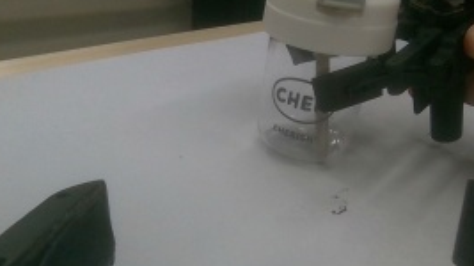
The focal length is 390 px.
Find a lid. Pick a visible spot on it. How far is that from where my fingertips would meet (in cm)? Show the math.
Where the fingertips would meet: at (276, 197), depth: about 11.4 cm
Lid: at (331, 16), depth: about 21.0 cm
Forward = object depth - fingertip depth = 21.0 - 11.4 = 9.6 cm
Right of the fingertips: about 3.8 cm
Down from the fingertips: about -9.2 cm
Distance = sqrt(forward^2 + right^2 + down^2) = sqrt(9.6^2 + 3.8^2 + (-9.2)^2) = 13.8 cm
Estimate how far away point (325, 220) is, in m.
0.235
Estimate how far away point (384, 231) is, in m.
0.233
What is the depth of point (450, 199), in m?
0.266
